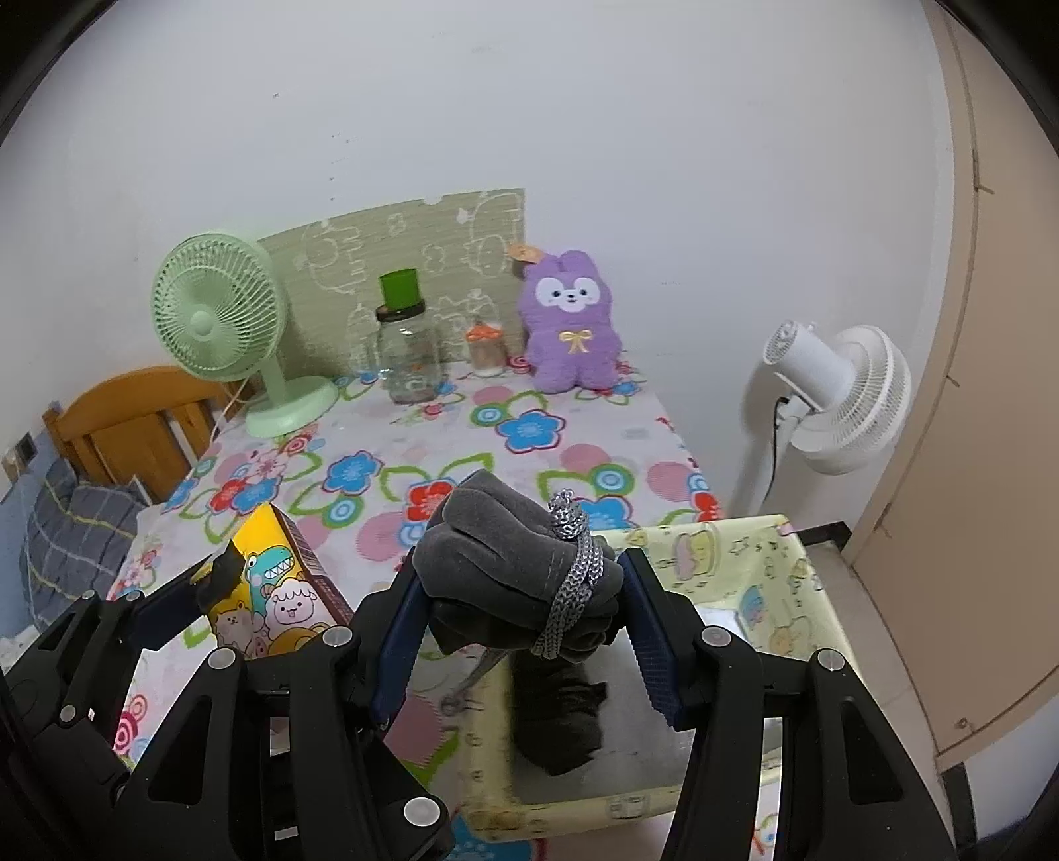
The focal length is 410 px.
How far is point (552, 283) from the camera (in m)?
0.548
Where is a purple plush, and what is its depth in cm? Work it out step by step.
Location: (564, 303)
Edge pixels: (527, 329), (609, 316)
Apparent size = √((609 − 527)² + (329 − 316)²) = 83 px
True size ≈ 11.9 cm
Depth = focal length × true size ÷ apparent size = 410 × 11.9 ÷ 83 = 58.8 cm
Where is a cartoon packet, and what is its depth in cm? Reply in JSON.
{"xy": [281, 602], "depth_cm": 10.2}
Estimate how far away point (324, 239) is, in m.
0.538
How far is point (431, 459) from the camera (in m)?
0.459
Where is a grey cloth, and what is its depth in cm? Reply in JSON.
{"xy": [490, 563], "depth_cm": 9.9}
